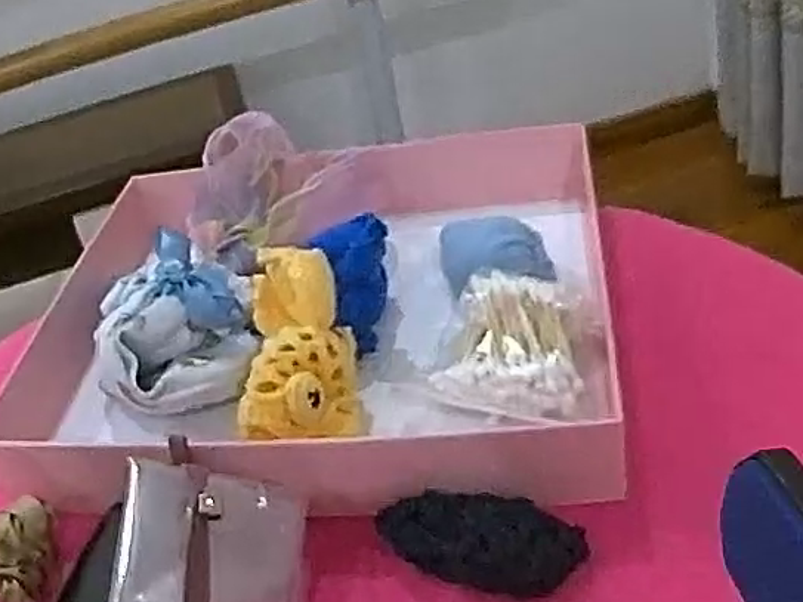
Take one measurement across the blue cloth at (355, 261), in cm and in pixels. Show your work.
Physical span ≈ 5.6 cm
Endpoints: (341, 222), (380, 324)
Span in pixels = √((380 - 341)² + (324 - 222)²) = 109 px
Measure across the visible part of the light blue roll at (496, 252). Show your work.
Physical span ≈ 5.5 cm
Endpoints: (438, 261), (545, 245)
Span in pixels = √((545 - 438)² + (261 - 245)²) = 108 px
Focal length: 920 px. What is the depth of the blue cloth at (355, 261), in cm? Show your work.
Depth = focal length × physical span / span in pixels = 920 × 5.6 / 109 = 47.3 cm
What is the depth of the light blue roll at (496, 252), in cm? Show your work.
Depth = focal length × physical span / span in pixels = 920 × 5.5 / 108 = 46.9 cm
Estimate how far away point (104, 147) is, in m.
1.496
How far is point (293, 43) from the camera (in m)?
1.716
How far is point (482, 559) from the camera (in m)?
0.312
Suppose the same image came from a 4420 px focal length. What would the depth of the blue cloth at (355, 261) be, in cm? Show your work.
Depth = focal length × physical span / span in pixels = 4420 × 5.6 / 109 = 227.1 cm
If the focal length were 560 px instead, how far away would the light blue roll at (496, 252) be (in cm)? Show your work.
Depth = focal length × physical span / span in pixels = 560 × 5.5 / 108 = 28.5 cm
